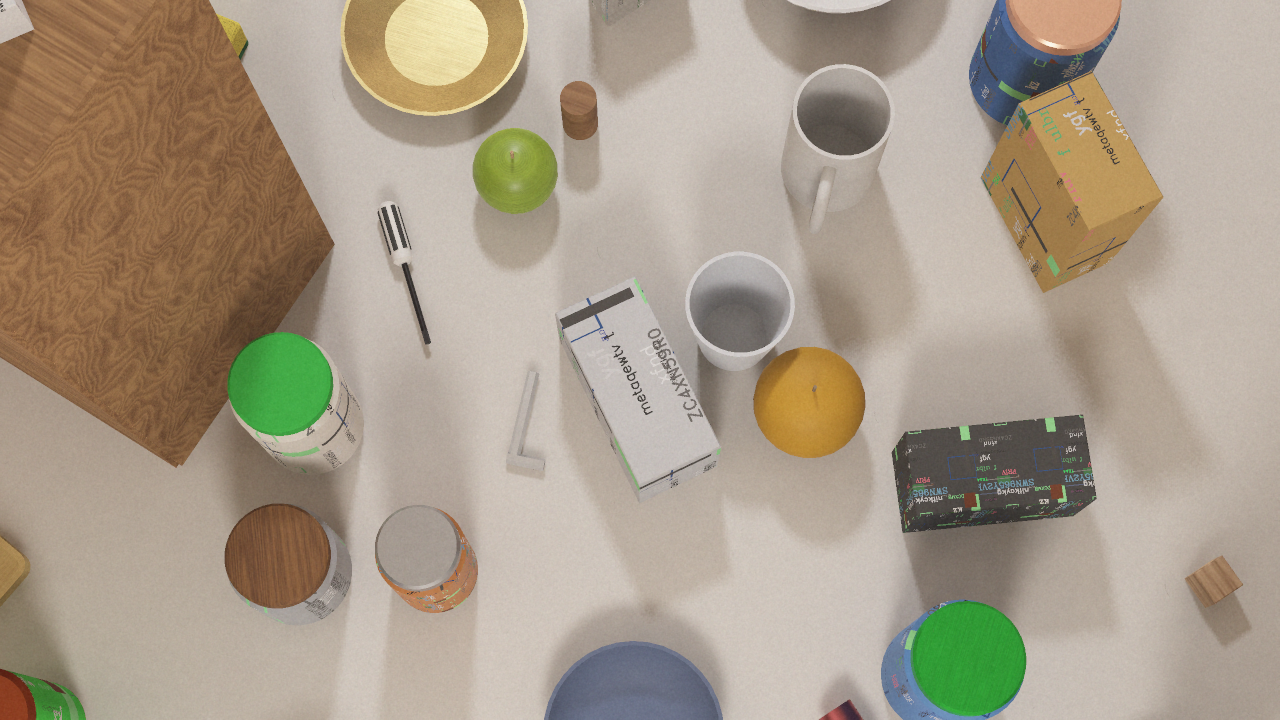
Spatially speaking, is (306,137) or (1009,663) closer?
(1009,663)

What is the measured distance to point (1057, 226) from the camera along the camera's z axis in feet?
4.303

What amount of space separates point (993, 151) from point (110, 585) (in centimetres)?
74.1

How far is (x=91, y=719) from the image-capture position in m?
1.323

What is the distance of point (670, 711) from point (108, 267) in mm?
515

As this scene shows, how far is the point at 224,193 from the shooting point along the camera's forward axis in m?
1.163

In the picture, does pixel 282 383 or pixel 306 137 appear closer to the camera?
pixel 282 383

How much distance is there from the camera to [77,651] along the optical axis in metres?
1.335

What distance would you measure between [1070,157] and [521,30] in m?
0.437

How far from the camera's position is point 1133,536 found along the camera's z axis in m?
1.356

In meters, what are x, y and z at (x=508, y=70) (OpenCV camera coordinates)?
(-0.101, -0.223, 1.425)

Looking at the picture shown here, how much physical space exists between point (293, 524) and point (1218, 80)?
0.786 metres

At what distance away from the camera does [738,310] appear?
4.576 feet

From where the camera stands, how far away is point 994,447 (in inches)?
51.07

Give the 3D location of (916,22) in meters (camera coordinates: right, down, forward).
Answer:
(0.218, -0.266, 1.458)

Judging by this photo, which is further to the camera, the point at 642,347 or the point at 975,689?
the point at 642,347

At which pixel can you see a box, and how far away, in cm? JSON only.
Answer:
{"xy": [637, 389], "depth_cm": 130.8}

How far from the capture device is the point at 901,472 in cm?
133.4
